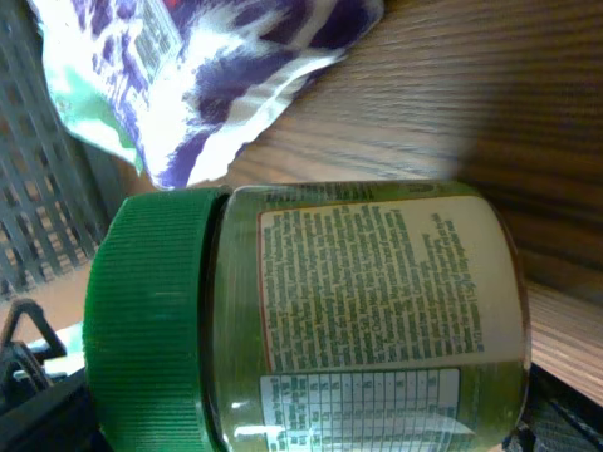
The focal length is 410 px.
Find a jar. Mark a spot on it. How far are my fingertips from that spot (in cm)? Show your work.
Where the fingertips would meet: at (312, 374), depth ≈ 9.5 cm
Jar: at (307, 314), depth ≈ 7.2 cm
Forward = object depth - fingertip depth = 7.2 - 9.5 = -2.3 cm
Right of the fingertips ≈ -0.1 cm
Down from the fingertips ≈ -1.9 cm
Distance = √(forward² + right² + down²) = √((-2.3)² + (-0.1)² + (-1.9)²) = 3.0 cm
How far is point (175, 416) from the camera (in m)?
0.073
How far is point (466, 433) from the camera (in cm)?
7.7
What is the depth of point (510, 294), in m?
0.075
